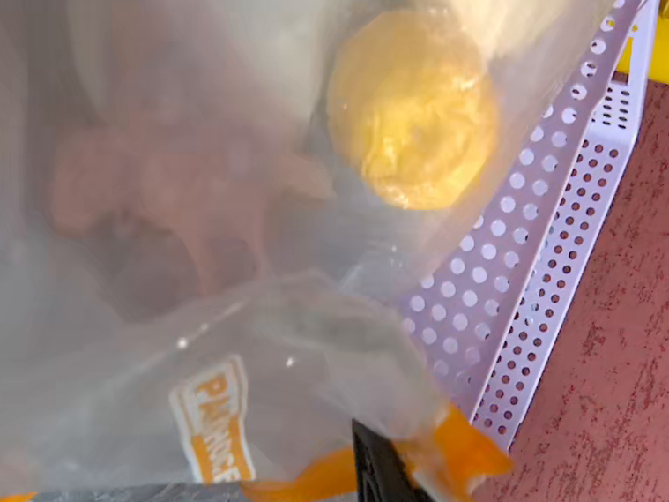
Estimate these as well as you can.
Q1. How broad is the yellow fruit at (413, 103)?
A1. 6.4 cm

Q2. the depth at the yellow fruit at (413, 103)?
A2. 22.5 cm

